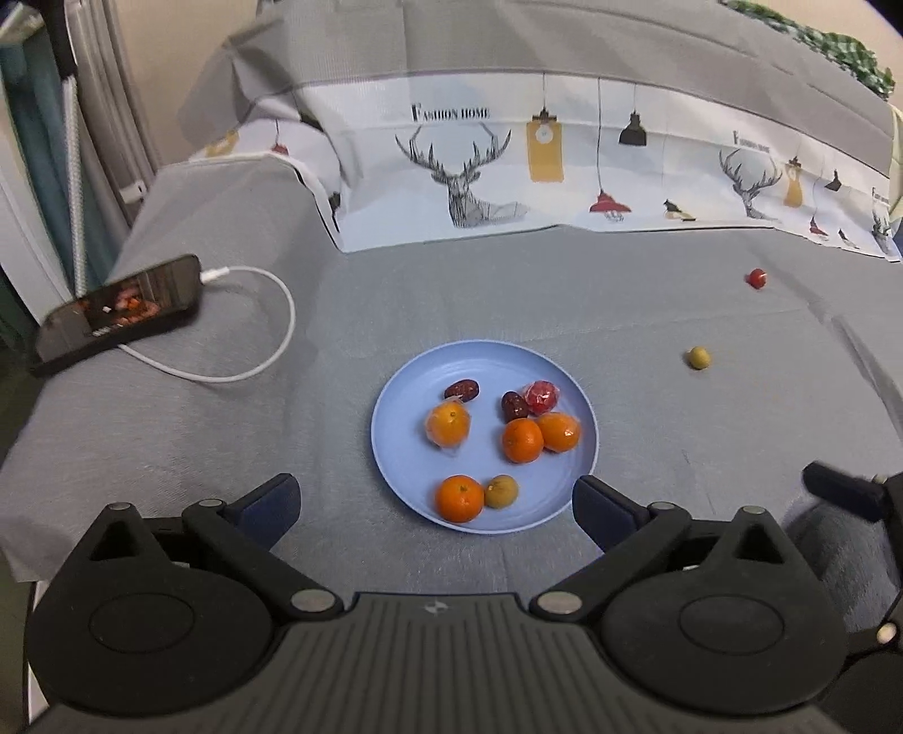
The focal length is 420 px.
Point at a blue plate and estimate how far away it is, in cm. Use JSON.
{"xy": [412, 464], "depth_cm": 34.6}
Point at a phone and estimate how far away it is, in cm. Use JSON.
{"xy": [158, 299], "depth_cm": 24.8}
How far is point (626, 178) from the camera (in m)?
0.626
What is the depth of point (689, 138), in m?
0.570
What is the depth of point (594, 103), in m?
0.549
